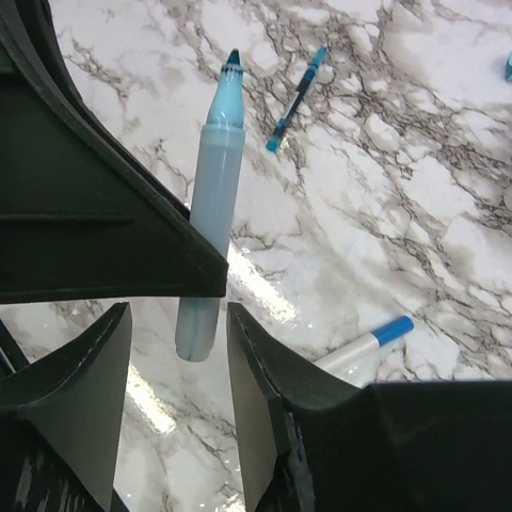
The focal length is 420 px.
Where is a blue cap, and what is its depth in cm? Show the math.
Pixel: (401, 325)
Edges: (377, 338), (412, 320)
Apparent span = sqrt((412 - 377)^2 + (338 - 320)^2) = 39 px
Physical span: about 3.0 cm
Depth = focal length * physical span / apparent span = 420 * 3.0 / 39 = 32.3 cm
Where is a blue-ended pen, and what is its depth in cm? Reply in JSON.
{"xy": [273, 143], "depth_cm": 37.5}
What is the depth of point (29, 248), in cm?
12.2
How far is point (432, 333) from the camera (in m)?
0.320
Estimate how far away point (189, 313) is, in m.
0.139
